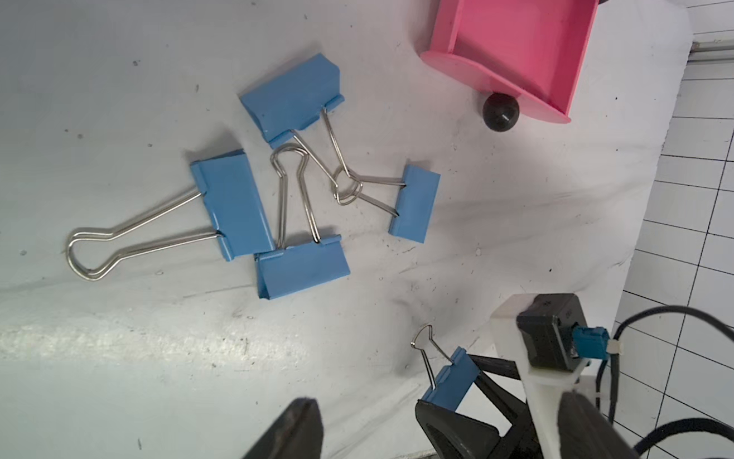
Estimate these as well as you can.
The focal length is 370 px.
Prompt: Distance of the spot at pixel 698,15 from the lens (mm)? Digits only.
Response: 590

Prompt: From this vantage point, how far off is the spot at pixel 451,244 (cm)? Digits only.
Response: 33

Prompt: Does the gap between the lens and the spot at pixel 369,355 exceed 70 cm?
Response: Nope

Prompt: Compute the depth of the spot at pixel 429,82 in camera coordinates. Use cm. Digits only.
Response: 27

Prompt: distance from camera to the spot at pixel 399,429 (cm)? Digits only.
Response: 35

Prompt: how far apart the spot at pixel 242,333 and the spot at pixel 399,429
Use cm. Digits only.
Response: 18

